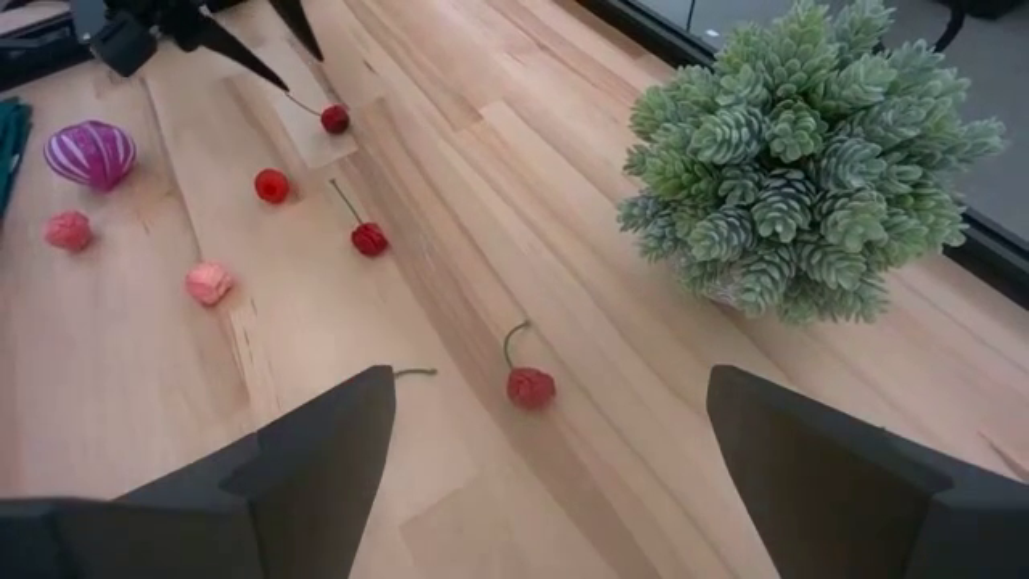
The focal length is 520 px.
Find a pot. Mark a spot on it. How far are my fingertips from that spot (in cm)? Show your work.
Where the fingertips would meet: at (561, 382), depth ≈ 10.9 cm
Pot: at (804, 161), depth ≈ 19.9 cm
Forward = object depth - fingertip depth = 19.9 - 10.9 = 9.0 cm
Right of the fingertips ≈ 10.2 cm
Down from the fingertips ≈ -6.9 cm
Total distance = sqrt(forward^2 + right^2 + down^2) = sqrt(9.0^2 + 10.2^2 + (-6.9)^2) = 15.3 cm
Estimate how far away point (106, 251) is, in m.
0.374
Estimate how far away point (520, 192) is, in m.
0.365
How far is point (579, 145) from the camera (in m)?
0.385
